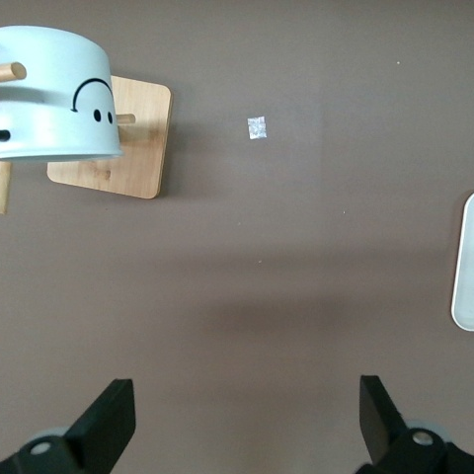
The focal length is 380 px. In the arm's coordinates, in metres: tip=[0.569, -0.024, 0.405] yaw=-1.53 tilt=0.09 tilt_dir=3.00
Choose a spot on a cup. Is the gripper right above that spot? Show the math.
Cup: at (49, 116)
Spot straight below the gripper: (271, 234)
Error right in the image ~ -0.148 m
Error up in the image ~ 0.134 m
Image right, in the arm's axes = (cos(yaw), sin(yaw)) = (cos(-1.53), sin(-1.53)) = (0.041, -0.999)
Image up, in the arm's axes = (-sin(yaw), cos(yaw)) = (0.999, 0.041)
Move = error right * image right + error up * image up = -0.148 * (0.041, -0.999) + 0.134 * (0.999, 0.041) = (0.128, 0.153) m
New position = tip + move = (0.569, -0.024) + (0.128, 0.153) = (0.697, 0.129) m
Distance to move = sqrt(0.128**2 + 0.153**2) = 0.199 m
Lined up (within 0.02 m)? 0.199 >= 0.02, so no
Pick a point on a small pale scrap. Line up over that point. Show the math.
Small pale scrap: at (256, 123)
Spot straight below the gripper: (271, 234)
Error right in the image ~ -0.018 m
Error up in the image ~ 0.159 m
Image right, in the arm's axes = (cos(yaw), sin(yaw)) = (cos(-1.53), sin(-1.53)) = (0.041, -0.999)
Image up, in the arm's axes = (-sin(yaw), cos(yaw)) = (0.999, 0.041)
Move = error right * image right + error up * image up = -0.018 * (0.041, -0.999) + 0.159 * (0.999, 0.041) = (0.158, 0.025) m
New position = tip + move = (0.569, -0.024) + (0.158, 0.025) = (0.727, 0.001) m
Distance to move = sqrt(0.158**2 + 0.025**2) = 0.160 m
Lined up before the move (within 0.02 m)? 0.160 >= 0.02, so no
